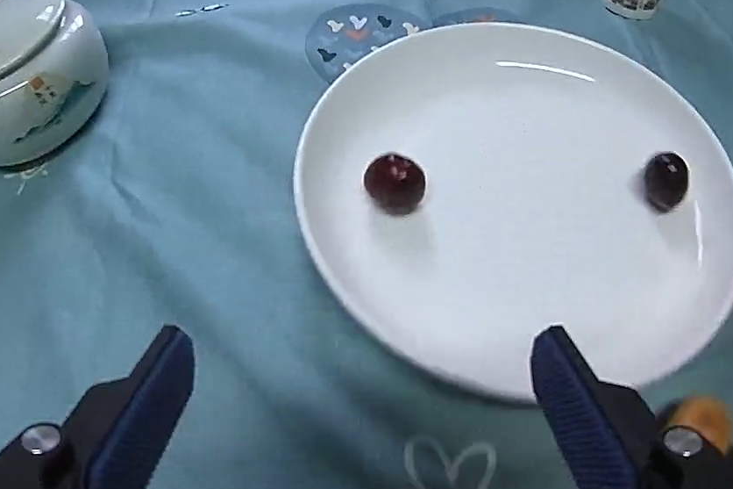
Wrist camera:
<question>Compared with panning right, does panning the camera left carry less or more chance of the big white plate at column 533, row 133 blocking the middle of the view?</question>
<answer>less</answer>
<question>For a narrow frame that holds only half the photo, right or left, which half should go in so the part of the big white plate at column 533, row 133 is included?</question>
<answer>right</answer>
